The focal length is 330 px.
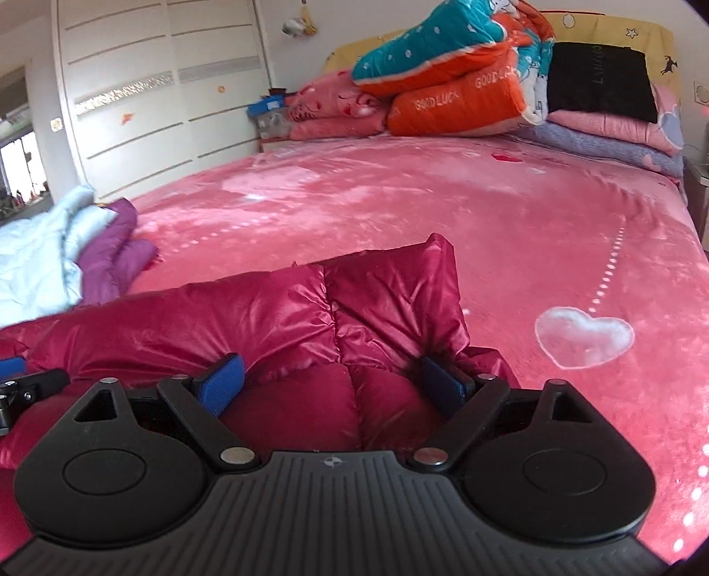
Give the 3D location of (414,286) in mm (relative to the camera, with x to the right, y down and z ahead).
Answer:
(25, -6, 143)

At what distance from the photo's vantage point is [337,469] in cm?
5.7

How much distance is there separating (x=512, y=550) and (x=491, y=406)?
0.048 metres

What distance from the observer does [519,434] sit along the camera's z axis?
0.063m

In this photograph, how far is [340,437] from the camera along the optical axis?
115mm

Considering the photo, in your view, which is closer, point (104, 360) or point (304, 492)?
point (304, 492)

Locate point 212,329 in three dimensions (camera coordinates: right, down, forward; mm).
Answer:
(-65, 13, 138)

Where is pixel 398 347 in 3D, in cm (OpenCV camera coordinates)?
(1.8, 2.1, 14.2)

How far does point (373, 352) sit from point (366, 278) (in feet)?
0.109

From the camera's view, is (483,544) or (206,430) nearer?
(483,544)

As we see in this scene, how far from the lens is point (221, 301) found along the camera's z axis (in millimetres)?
143

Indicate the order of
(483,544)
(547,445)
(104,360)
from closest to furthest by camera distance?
(483,544) < (547,445) < (104,360)

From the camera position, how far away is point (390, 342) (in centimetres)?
14.3

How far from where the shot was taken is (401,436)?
0.114 metres

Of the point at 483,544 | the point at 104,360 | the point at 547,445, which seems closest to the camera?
the point at 483,544

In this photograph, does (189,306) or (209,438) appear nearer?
(209,438)

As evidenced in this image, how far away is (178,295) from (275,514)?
0.419 feet

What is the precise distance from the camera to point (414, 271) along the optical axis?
0.476 feet

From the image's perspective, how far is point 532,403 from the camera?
8.4 centimetres

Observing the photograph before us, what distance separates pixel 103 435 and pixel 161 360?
0.081 m

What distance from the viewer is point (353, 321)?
0.484ft

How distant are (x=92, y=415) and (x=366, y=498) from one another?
7.9 centimetres

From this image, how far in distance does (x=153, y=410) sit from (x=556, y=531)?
0.339 feet
